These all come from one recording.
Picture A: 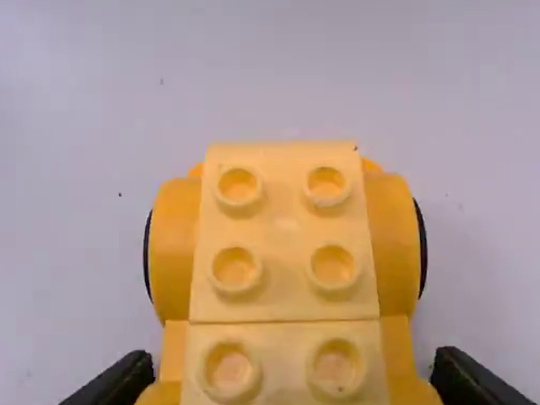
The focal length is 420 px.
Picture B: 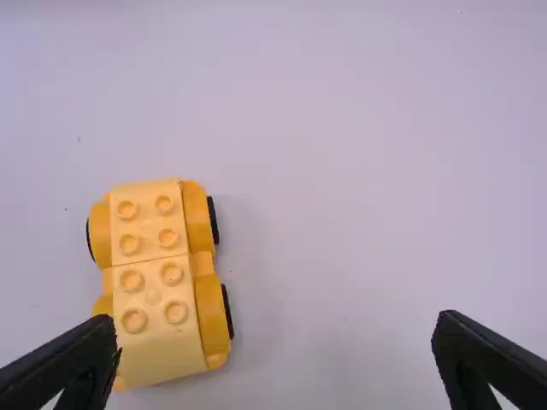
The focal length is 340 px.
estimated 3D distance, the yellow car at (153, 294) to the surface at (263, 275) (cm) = 7
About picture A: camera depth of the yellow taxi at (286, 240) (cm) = 7
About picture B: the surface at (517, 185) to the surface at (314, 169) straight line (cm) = 15
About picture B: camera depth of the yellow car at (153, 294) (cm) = 14
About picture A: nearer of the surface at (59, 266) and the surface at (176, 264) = surface at (176, 264)
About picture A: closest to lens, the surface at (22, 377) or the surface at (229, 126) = surface at (22, 377)
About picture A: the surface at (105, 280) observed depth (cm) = 12
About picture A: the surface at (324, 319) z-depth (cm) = 7
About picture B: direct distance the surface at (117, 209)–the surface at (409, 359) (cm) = 16
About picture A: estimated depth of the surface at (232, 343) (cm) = 6
